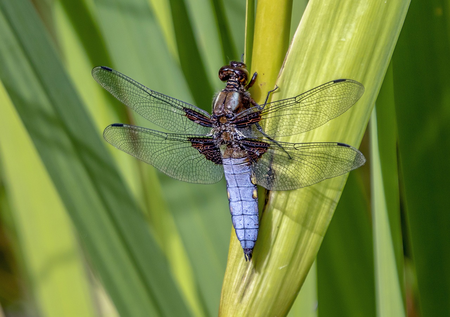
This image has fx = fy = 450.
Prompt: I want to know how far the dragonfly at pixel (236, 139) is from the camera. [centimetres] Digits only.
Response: 12.1

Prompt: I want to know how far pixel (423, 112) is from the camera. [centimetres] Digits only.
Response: 10.2

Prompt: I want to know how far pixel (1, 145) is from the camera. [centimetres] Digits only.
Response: 13.1

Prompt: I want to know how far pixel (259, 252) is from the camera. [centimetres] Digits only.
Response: 9.1

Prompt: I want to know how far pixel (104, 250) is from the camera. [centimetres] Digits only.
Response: 9.2

